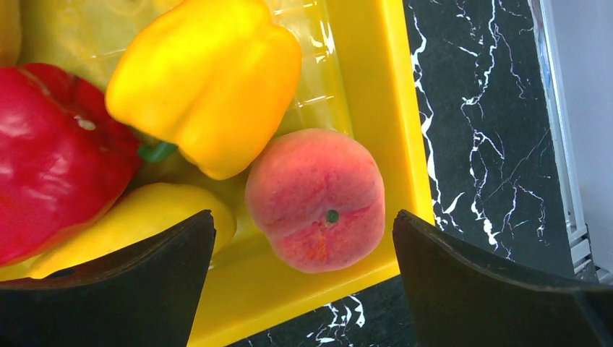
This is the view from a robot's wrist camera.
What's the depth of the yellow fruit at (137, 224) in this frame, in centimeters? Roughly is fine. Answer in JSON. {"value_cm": 15}
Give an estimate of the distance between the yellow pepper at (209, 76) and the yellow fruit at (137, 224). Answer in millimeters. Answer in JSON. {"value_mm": 80}
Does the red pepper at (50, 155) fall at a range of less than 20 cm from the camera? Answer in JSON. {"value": true}
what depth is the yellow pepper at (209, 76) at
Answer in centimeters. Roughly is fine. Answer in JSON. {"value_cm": 12}
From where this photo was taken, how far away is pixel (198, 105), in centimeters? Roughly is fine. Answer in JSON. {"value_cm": 12}
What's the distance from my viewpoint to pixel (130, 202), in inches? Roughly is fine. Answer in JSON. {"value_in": 6}
